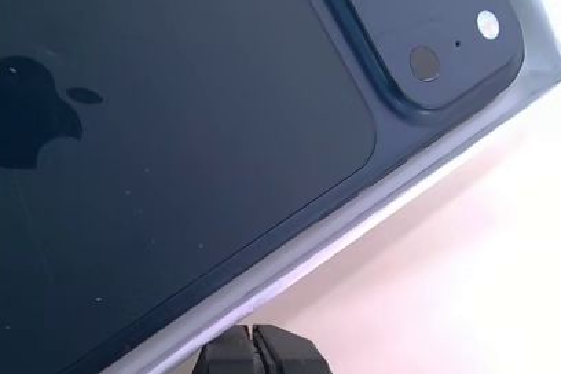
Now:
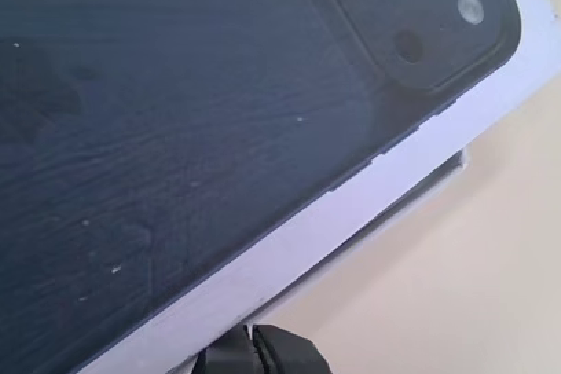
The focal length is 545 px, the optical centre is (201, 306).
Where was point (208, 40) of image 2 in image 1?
out of view
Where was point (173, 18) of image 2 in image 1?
out of view
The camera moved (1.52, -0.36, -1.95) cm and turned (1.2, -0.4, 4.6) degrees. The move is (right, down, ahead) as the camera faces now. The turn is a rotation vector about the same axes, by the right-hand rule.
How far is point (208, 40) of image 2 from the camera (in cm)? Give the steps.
Match in image 1: out of view, so can't triangulate
Depth: about 9.6 cm
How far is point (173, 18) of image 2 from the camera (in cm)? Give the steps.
Match in image 1: out of view, so can't triangulate
Depth: about 9.5 cm
